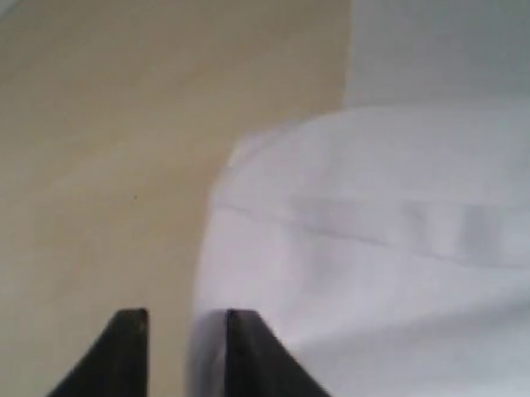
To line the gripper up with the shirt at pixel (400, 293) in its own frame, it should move 6.9 centimetres right and 2.4 centimetres down.
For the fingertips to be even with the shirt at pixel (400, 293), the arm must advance 6.7 centimetres.
